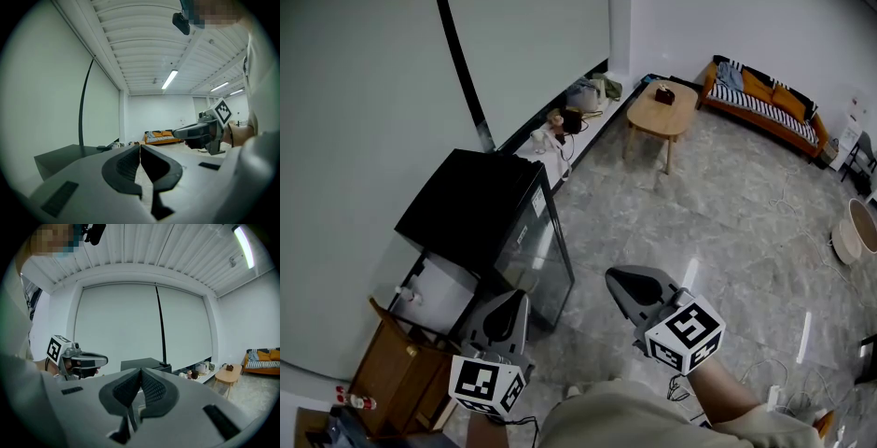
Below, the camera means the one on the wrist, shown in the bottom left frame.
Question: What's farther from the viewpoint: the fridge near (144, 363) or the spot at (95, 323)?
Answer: The spot at (95, 323) lies farther out.

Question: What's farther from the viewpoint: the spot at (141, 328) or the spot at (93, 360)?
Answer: The spot at (141, 328) lies farther out.

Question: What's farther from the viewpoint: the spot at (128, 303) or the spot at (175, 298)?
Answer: The spot at (175, 298) lies farther out.

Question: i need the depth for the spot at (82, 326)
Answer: 101.7 cm.

